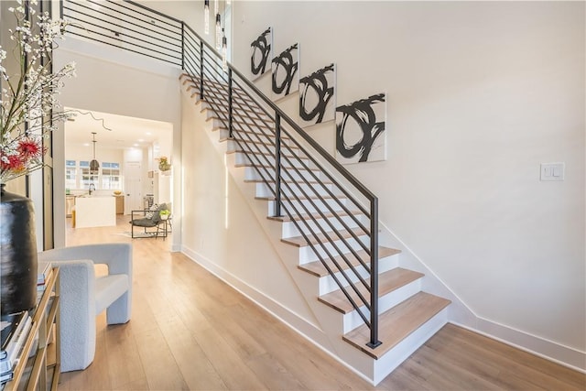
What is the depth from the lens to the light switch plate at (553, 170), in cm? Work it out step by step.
Edges: (539, 171), (564, 171)
Actual span across the view ≈ 16.9 cm
Apparent span = 564 − 539 = 25 px
Focal length ≈ 270 px
Distance from the camera = focal length × actual span ÷ apparent span = 270 × 16.9 ÷ 25 = 182.5 cm
